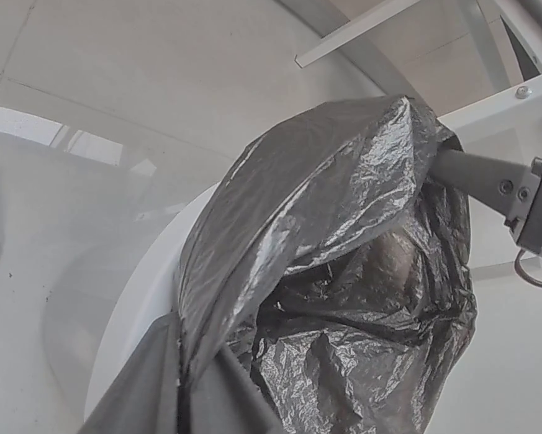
The actual distance between the spot at column 239, row 25 and the spot at column 228, row 130 is close to twenty-four centimetres.
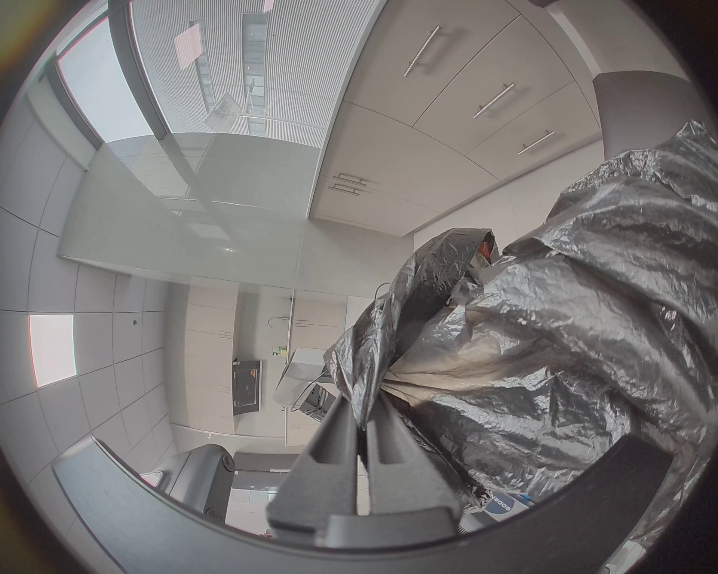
The actual distance between the spot at column 236, row 296 and the spot at column 351, row 145 is close to two hundred fifty-eight centimetres.
